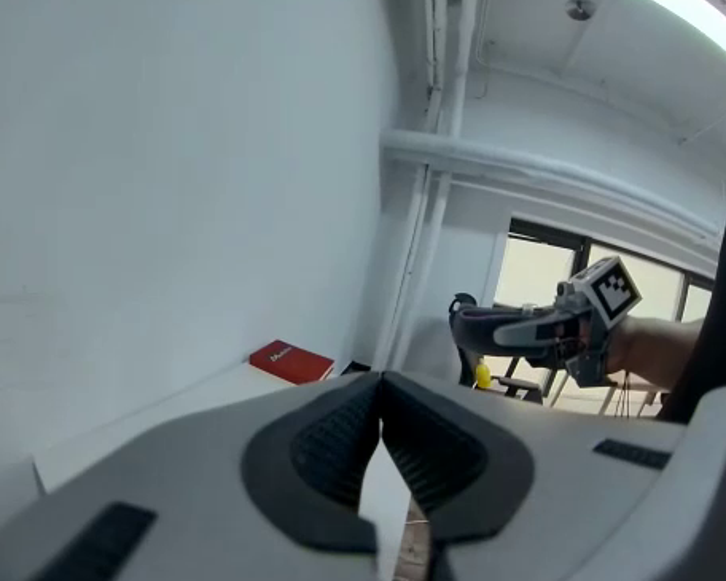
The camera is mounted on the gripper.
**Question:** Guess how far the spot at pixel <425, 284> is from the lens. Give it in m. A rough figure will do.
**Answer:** about 1.90 m

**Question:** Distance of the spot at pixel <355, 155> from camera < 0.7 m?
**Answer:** nope

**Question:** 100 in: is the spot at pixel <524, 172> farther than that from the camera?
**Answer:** nope

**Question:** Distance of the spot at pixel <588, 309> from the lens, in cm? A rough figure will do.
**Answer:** about 22 cm

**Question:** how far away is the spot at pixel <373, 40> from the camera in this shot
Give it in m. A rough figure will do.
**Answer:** about 0.92 m

